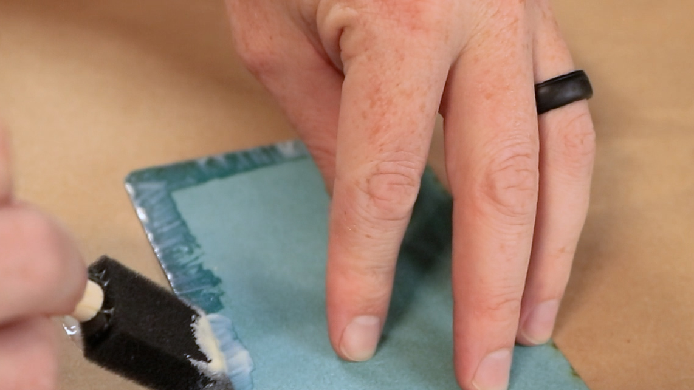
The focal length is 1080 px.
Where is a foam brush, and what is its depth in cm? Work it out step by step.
Position in the image: (159, 338)
Edges: (84, 296), (250, 389)
Size in the image = √((250 - 84)² + (389 - 296)²) = 190 px
True size ≈ 3.6 cm
Distance from the camera = focal length · true size / size in the image = 1080 · 3.6 / 190 = 20.5 cm
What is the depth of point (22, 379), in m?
0.167
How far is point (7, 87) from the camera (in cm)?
29.4
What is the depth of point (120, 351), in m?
0.196
